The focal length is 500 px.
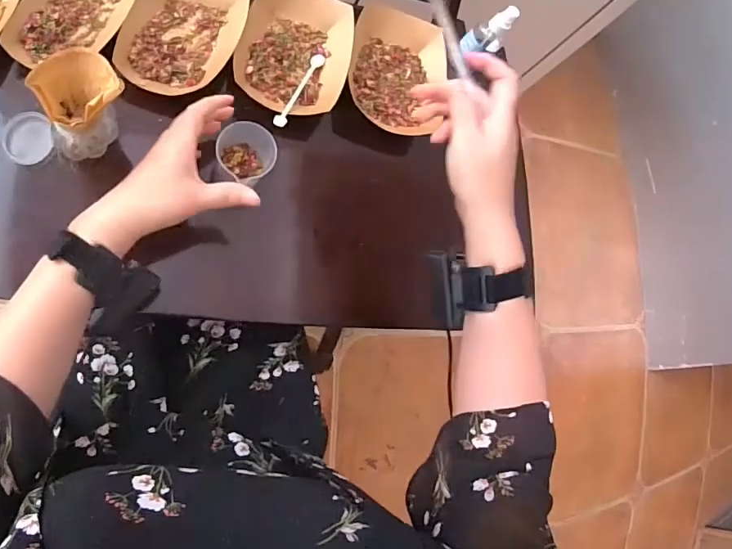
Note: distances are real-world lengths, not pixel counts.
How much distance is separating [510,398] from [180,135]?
1.141 feet

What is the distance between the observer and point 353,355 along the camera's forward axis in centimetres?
118.9

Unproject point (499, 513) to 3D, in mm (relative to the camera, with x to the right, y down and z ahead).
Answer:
(109, 175, 338)

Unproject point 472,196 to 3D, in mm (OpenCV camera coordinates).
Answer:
(82, -57, 374)

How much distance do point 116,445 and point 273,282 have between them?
0.876 feet

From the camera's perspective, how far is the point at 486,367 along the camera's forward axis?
391 mm

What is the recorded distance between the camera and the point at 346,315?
2.124 ft

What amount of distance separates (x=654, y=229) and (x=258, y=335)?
177.9cm

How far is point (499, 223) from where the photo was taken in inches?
14.98

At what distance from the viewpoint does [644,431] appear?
164.2cm

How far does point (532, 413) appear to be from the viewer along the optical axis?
0.392 metres

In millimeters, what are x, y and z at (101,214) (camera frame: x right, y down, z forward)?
(-200, -45, 343)

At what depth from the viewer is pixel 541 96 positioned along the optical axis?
165.3 centimetres

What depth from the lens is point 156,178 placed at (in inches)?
14.53

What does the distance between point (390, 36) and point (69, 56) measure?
0.394 m

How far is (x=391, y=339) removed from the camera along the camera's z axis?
1.252 metres
